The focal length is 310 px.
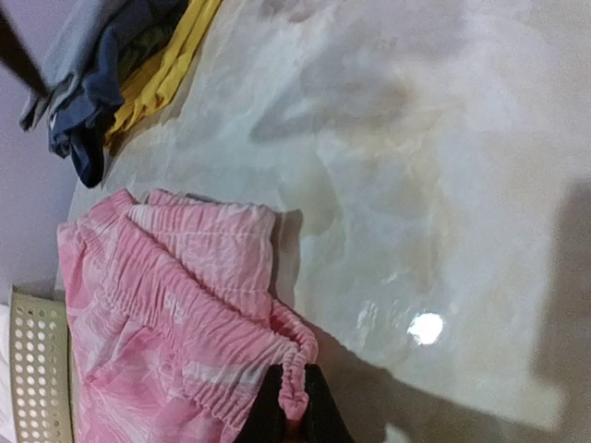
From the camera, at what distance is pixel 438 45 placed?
0.335 ft

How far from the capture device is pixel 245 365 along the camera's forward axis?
0.354 feet

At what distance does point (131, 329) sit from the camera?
0.481ft

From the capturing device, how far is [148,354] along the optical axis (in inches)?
5.62

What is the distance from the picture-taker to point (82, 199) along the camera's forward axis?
1.261 feet

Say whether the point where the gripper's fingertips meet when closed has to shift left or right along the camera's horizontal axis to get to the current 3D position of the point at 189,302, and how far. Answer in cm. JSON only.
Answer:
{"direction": "left", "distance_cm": 4.5}

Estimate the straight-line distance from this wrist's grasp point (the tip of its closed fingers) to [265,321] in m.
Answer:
0.029

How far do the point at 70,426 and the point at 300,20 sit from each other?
50.4 centimetres

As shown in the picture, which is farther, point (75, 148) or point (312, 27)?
point (75, 148)

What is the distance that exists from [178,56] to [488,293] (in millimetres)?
277

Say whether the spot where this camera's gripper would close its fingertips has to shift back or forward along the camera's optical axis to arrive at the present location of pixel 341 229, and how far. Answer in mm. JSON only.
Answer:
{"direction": "forward", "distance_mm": 19}

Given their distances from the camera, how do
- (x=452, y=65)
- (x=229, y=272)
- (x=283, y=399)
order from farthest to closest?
(x=229, y=272)
(x=452, y=65)
(x=283, y=399)

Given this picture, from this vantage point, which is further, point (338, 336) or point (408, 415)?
point (338, 336)

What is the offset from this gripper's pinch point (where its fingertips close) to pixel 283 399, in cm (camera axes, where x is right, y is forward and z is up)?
(-0.3, -1.9, 0.4)

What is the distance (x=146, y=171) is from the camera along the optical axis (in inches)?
9.41

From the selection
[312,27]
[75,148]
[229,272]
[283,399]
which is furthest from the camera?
[75,148]

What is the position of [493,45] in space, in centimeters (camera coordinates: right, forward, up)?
(7.3, 8.7, 6.2)

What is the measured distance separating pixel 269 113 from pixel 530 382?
155 mm

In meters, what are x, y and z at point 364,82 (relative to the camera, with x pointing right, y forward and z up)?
(0.030, 0.121, 0.056)

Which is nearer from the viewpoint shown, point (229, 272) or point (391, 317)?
point (391, 317)

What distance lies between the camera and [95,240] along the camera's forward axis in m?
0.171

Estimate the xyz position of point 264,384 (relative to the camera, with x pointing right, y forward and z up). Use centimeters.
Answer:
(-0.8, 7.8, -4.6)

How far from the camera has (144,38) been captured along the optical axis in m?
0.225

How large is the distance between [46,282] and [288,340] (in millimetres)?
555

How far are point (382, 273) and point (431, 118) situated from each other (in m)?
0.056

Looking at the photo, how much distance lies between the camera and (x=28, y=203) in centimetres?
40.6
